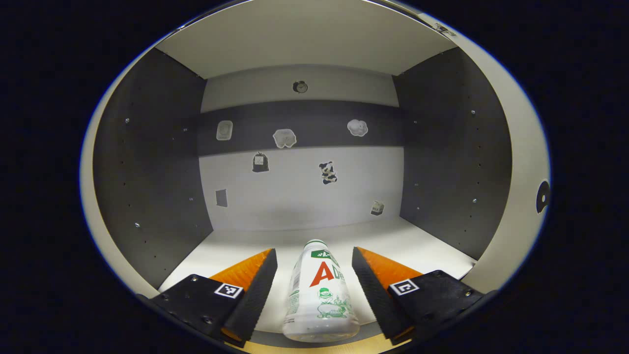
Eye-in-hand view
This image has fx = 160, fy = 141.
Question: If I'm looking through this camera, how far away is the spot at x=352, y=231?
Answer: 33.5 centimeters.

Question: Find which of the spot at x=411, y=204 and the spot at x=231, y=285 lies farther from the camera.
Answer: The spot at x=411, y=204.

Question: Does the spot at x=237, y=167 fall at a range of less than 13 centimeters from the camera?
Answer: Nope.

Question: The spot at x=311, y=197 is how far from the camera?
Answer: 34.0 centimeters.

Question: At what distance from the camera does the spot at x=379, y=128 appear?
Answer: 32.8 centimeters.

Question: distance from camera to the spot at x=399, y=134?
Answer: 33.6 centimeters.

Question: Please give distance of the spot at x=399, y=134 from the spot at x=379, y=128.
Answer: 6.2 centimeters.

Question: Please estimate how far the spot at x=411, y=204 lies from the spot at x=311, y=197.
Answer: 24.5 centimeters.

